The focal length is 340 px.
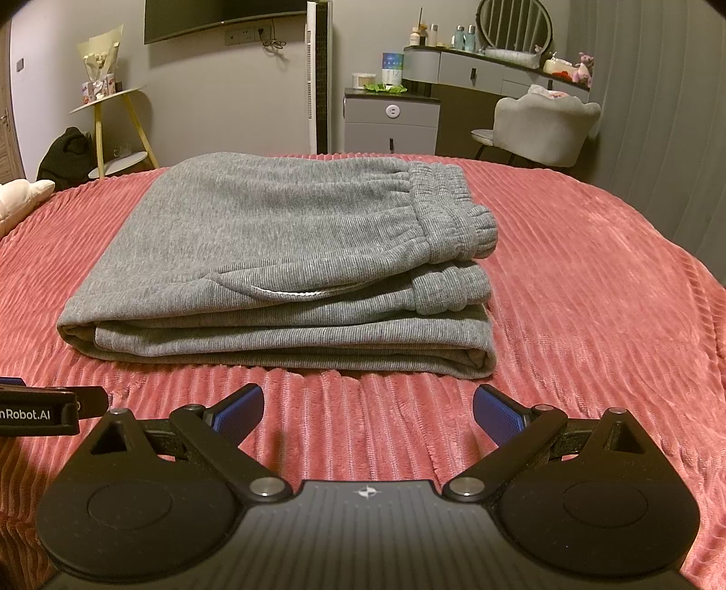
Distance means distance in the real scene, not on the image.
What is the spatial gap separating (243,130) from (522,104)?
1.459 metres

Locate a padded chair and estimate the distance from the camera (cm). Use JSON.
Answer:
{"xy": [542, 131], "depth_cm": 105.5}

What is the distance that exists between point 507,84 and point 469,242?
142.3 cm

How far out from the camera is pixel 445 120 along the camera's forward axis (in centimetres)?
131.9

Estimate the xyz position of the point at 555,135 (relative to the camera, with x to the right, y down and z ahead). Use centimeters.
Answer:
(72.1, -68.9, 104.4)

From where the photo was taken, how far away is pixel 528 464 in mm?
64

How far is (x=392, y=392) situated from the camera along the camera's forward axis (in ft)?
0.616

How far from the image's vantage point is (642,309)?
26.5 centimetres

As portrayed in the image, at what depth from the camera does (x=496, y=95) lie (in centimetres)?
121.5

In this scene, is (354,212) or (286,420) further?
(354,212)

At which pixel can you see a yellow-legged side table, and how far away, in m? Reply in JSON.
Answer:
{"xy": [113, 127], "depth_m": 1.443}

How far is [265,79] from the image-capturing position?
1466 mm

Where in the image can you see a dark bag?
[65,154]

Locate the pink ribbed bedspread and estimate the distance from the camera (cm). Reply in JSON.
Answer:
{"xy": [590, 294], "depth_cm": 27.9}

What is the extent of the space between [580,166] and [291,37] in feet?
5.277

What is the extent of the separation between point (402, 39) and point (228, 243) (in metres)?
1.697

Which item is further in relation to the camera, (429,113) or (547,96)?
(429,113)

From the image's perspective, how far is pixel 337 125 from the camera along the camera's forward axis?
56.91 inches

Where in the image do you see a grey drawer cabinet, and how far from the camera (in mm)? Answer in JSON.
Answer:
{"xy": [391, 120], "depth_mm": 1276}

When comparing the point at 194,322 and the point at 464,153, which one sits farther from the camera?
the point at 464,153

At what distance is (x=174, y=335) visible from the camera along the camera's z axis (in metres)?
0.189

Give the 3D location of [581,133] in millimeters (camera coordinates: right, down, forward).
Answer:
(854, -726, 1037)
